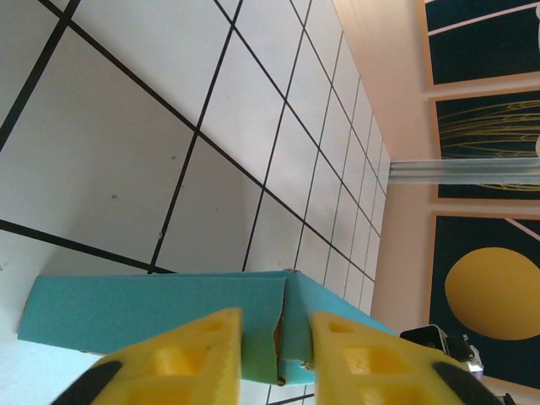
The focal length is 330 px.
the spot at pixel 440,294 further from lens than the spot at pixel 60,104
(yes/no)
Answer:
yes
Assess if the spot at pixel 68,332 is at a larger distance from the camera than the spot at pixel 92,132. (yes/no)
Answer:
no
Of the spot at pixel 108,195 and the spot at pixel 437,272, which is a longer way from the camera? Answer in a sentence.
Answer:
Measured from the camera, the farther of the spot at pixel 108,195 and the spot at pixel 437,272 is the spot at pixel 437,272.
